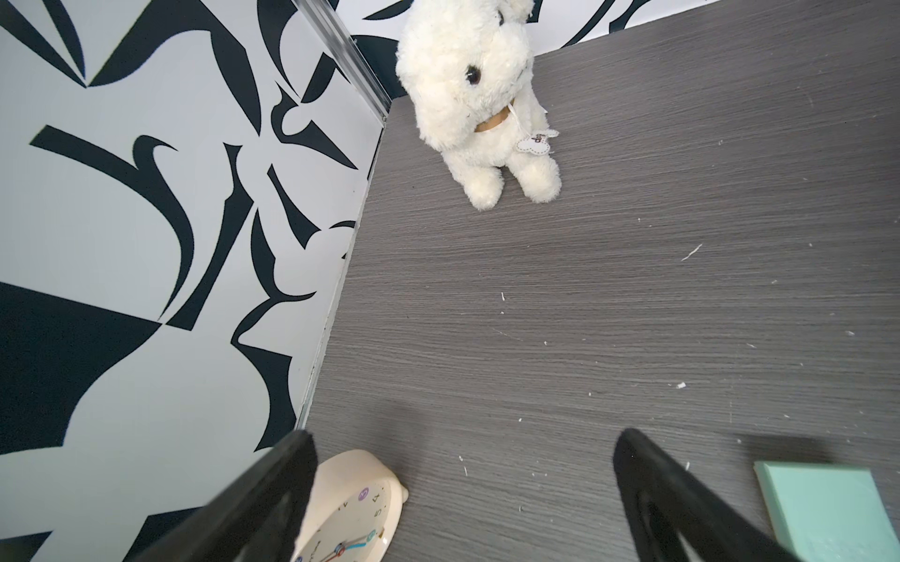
Which is safer from a crop that removes the bottom part of the photo, the white plush dog or the cream round clock? the white plush dog
If someone crossed the cream round clock over to the gripper's opposite side, would it move right or left as seen by the camera? right
After turning the picture upside down, would the cream round clock end up nearer the top edge than the white plush dog? yes
